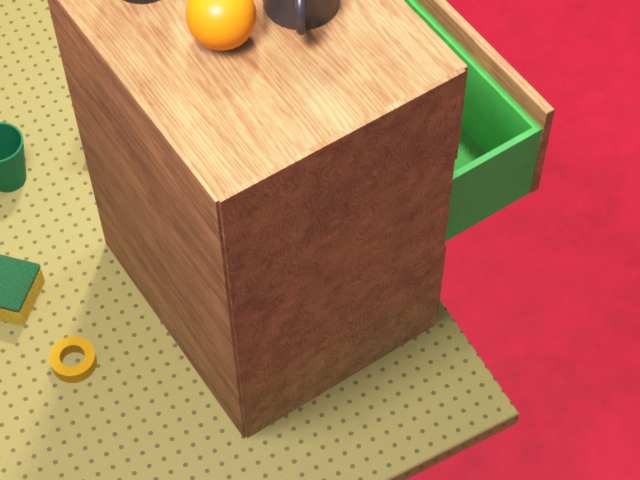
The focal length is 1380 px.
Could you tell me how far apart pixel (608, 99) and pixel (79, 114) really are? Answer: 1.63 m
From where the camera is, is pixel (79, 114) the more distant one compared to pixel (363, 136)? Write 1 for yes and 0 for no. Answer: 1
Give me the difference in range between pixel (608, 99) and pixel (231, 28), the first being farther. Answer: 1.61 m
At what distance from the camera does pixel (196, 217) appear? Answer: 1.39 m
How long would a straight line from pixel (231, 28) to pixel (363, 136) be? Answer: 0.17 m
